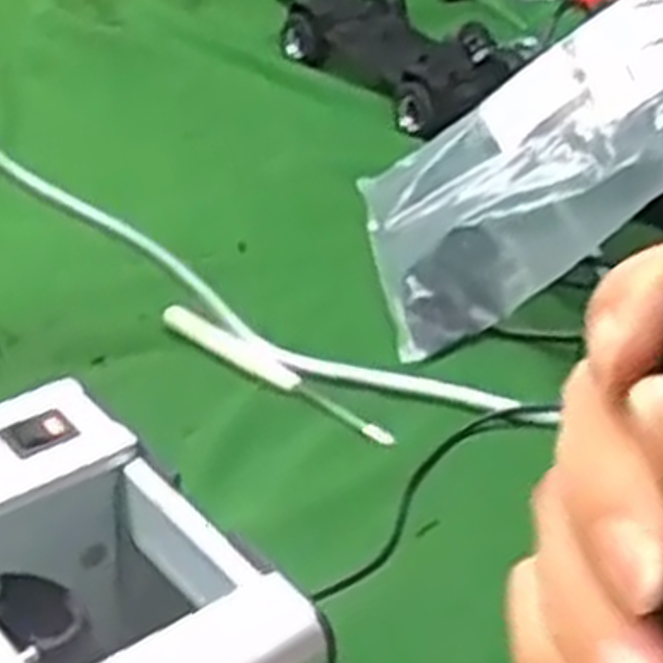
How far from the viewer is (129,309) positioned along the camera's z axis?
678 millimetres

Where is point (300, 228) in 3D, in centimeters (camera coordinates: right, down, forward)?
(-1.7, -5.8, 75.7)

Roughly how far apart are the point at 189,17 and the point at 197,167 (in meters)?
0.241

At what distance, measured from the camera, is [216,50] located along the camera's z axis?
95.0 centimetres

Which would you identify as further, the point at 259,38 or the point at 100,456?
the point at 259,38

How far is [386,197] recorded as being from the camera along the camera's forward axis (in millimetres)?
771

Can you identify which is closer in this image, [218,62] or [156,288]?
[156,288]

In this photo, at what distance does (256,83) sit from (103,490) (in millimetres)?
557

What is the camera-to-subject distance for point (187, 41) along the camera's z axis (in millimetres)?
965

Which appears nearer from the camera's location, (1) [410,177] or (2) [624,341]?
(2) [624,341]

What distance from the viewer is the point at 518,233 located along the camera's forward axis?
2.374 ft

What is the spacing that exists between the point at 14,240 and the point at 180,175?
13.2 centimetres

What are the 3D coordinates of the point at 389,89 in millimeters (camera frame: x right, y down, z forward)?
(37, -154, 864)

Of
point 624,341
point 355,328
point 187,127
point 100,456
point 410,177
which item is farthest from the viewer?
point 187,127

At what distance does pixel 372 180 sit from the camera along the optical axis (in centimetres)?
80.2

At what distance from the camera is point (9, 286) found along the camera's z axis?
0.705 metres

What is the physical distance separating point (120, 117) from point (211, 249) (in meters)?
0.166

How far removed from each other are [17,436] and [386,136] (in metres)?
0.510

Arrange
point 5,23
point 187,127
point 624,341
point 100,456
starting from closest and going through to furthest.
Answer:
point 624,341, point 100,456, point 187,127, point 5,23

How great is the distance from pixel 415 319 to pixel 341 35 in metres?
0.325

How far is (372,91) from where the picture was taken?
866 mm

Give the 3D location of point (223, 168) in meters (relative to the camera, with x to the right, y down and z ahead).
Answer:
(-0.065, -0.098, 0.811)

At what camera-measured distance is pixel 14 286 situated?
0.706m
